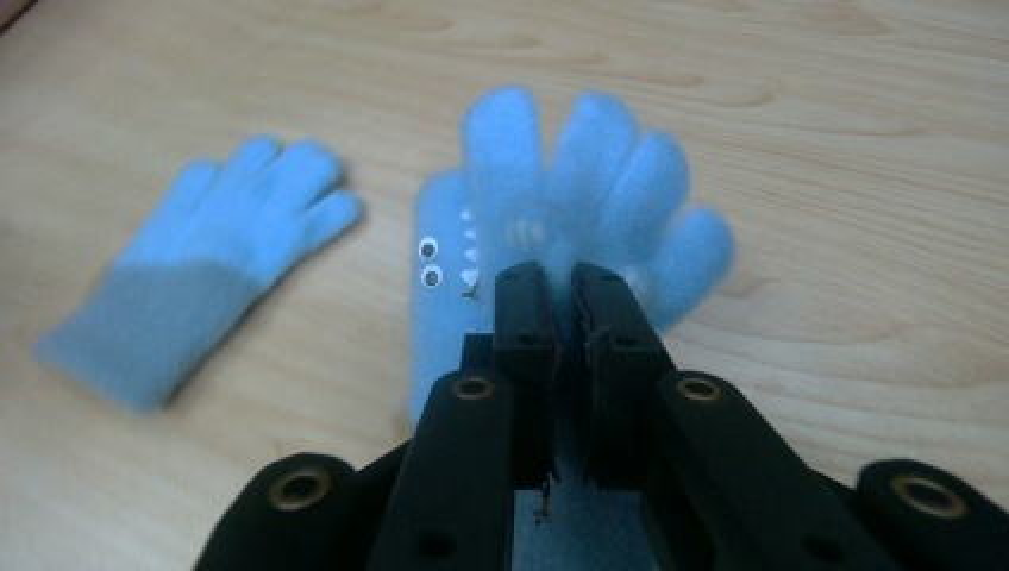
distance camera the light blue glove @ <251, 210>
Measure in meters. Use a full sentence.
From where the picture was taken, the light blue glove @ <251, 210> is about 0.218 meters away.

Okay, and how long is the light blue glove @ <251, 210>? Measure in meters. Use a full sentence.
Measured end to end, the light blue glove @ <251, 210> is approximately 0.128 meters.

